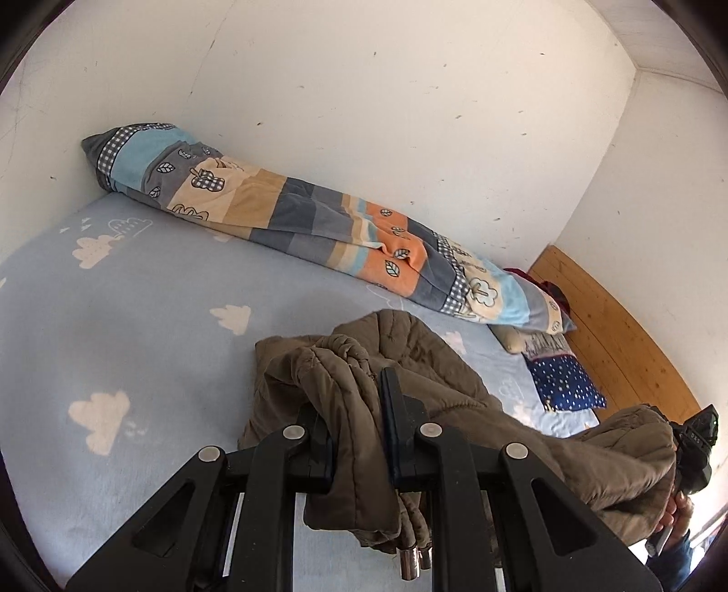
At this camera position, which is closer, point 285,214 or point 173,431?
point 173,431

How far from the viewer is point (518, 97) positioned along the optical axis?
2.821ft

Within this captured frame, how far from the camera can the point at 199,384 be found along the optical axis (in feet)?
1.125

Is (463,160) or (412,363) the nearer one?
(412,363)

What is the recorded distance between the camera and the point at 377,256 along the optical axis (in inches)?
30.80

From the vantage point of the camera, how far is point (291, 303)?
23.17 inches

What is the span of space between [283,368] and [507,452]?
10.3cm

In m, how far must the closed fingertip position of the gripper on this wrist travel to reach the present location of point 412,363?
0.334

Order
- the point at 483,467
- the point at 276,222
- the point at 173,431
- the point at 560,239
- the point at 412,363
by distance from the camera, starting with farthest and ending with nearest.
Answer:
the point at 560,239 > the point at 276,222 > the point at 412,363 > the point at 173,431 > the point at 483,467

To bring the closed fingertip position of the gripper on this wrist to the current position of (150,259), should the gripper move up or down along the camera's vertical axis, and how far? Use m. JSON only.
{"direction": "up", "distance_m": 0.130}

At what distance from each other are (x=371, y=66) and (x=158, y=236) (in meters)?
0.959

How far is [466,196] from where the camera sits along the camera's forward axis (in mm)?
1159

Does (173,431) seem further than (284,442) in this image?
Yes

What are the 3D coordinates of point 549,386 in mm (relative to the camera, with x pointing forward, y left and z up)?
(774, -634, -277)

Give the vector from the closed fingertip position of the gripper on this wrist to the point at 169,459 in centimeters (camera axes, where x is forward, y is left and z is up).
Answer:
(10.6, 23.0, -14.9)

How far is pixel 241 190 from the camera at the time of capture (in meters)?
0.650

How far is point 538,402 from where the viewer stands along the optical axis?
2.398 feet

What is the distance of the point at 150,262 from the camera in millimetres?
461

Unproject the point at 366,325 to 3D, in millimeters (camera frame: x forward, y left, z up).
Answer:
(453, -6, -34)

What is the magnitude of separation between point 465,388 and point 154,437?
48.2 cm

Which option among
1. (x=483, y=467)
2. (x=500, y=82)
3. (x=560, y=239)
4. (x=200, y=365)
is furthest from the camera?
(x=560, y=239)

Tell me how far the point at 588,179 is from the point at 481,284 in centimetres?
113.2

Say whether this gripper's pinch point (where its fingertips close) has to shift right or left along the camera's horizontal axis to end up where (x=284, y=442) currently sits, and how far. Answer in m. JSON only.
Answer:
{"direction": "left", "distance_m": 0.023}

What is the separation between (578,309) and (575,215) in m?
0.586

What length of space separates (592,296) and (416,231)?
2.969ft

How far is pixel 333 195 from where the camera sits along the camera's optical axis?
3.313 feet

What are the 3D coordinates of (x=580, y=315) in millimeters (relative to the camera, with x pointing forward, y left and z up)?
(1027, -1020, -50)
